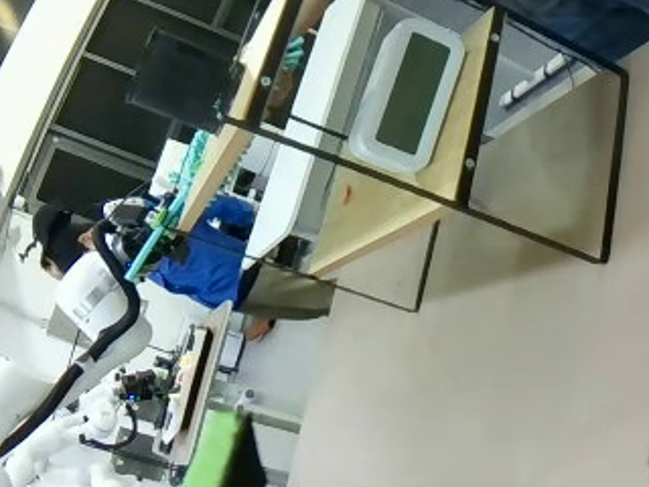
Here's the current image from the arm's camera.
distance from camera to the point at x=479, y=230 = 88.3 cm
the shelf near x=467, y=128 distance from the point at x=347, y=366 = 65.5 cm
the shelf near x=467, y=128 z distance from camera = 59.8 cm
